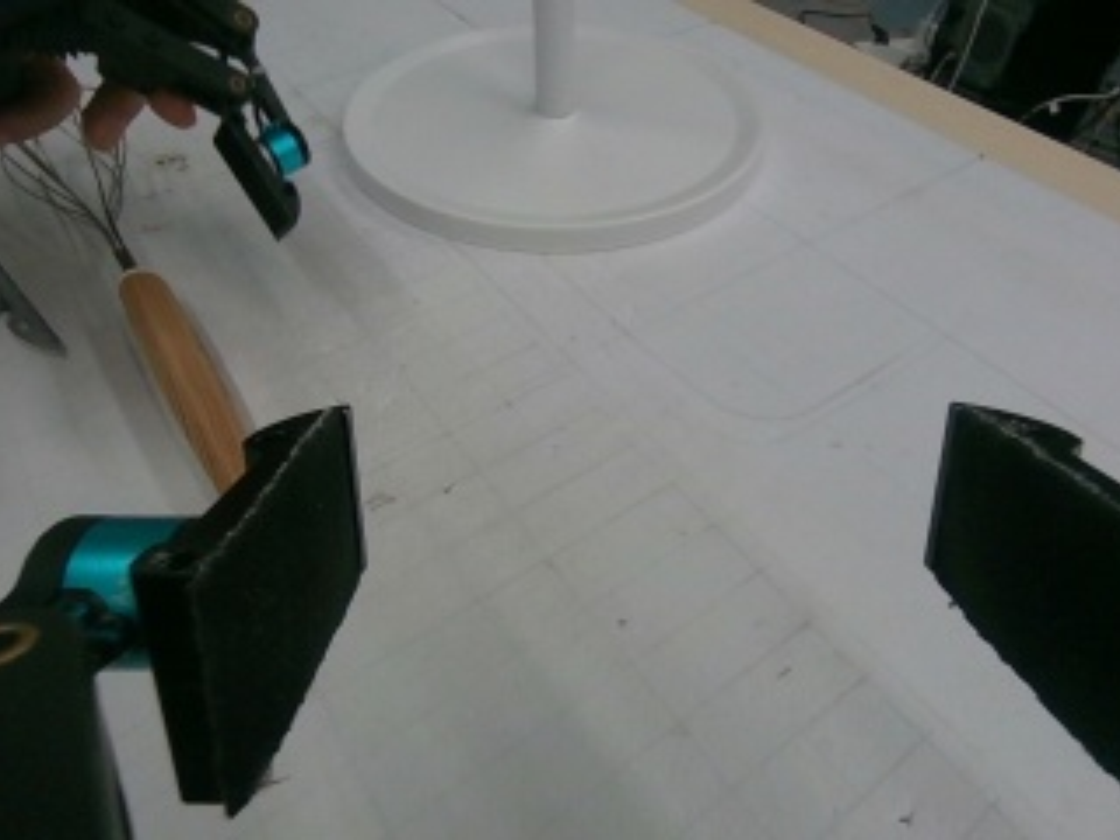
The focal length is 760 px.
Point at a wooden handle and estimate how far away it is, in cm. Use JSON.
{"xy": [187, 376], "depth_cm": 24.0}
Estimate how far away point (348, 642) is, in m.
0.202
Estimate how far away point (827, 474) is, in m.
0.241
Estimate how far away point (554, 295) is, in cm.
30.0
